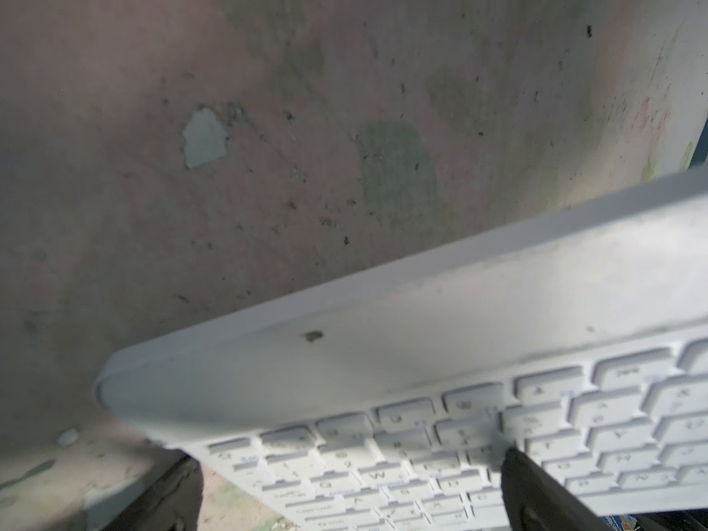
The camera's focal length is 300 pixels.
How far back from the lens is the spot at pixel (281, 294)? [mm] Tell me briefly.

Looks like 90 millimetres.

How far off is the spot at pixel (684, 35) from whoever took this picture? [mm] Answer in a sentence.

It's 216 millimetres away.

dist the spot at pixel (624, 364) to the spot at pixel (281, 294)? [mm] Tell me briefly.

Roughly 85 millimetres.

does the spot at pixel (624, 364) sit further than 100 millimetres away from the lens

Nope.

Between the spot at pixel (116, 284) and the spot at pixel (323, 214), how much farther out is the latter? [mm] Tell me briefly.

Approximately 26 millimetres.

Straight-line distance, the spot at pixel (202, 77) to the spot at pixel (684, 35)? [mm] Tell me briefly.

About 317 millimetres.

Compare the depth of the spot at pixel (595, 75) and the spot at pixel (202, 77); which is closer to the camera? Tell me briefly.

The spot at pixel (202, 77), it seems.

